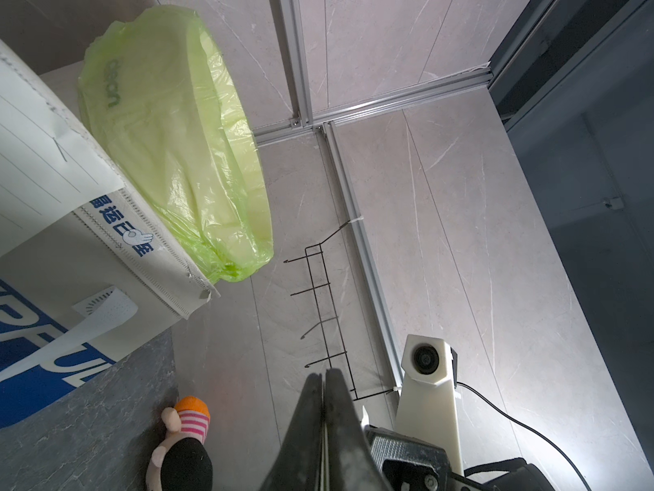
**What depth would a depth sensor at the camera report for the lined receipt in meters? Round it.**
It's 0.13m away.

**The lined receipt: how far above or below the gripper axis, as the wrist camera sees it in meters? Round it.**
Approximately 0.06m up.

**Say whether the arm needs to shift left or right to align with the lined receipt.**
For the lined receipt, it's left.

